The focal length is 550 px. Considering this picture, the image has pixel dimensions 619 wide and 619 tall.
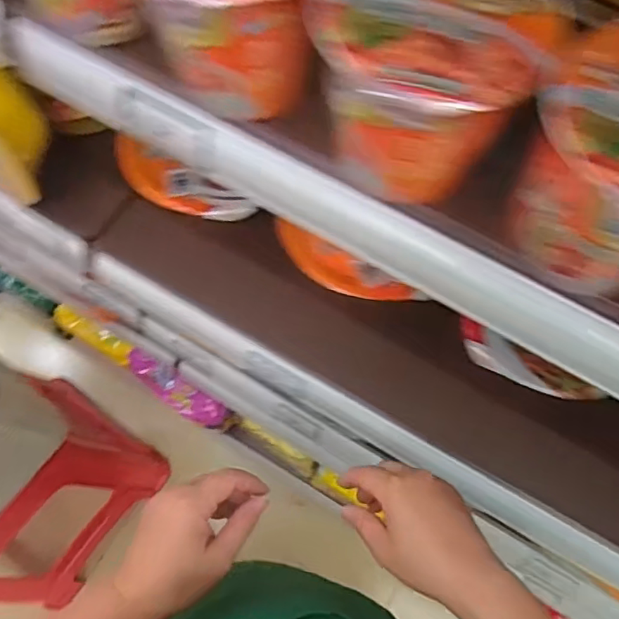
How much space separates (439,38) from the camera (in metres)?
0.246

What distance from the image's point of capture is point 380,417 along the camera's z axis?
565mm

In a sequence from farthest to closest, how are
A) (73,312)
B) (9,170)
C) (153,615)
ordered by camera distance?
1. (73,312)
2. (9,170)
3. (153,615)

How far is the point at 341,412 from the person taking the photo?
1.881ft

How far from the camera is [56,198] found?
2.102 ft

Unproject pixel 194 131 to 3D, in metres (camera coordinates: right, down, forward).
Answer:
(-0.073, -0.114, 0.361)

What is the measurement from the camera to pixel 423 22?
0.819 feet

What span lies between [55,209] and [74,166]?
5.3cm

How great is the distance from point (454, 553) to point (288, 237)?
30.8 cm

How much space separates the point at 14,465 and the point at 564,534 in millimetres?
759

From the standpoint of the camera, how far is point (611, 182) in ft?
0.725

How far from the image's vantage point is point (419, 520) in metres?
0.367

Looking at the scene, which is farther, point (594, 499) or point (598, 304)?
point (594, 499)

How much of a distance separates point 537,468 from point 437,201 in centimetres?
51.6

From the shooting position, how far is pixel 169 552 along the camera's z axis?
0.369m

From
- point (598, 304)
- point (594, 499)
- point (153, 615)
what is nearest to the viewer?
point (598, 304)

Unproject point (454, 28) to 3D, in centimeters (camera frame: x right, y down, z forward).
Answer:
(6.5, -12.5, 25.0)

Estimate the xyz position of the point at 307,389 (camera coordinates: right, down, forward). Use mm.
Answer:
(-2, 84, 575)

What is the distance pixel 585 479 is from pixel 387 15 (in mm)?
604

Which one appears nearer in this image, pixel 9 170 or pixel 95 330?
pixel 9 170

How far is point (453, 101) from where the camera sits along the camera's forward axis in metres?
0.241

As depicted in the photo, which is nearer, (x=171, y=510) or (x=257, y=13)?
(x=257, y=13)

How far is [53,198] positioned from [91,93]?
290 mm
